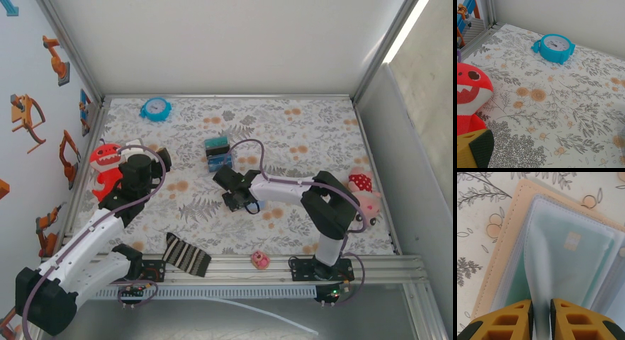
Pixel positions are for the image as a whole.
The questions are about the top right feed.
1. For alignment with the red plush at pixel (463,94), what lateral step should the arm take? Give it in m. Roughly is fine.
left 0.16
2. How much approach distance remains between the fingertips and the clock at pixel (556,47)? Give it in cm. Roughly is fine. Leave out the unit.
39
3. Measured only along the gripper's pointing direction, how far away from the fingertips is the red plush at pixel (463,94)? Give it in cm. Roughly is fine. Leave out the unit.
13
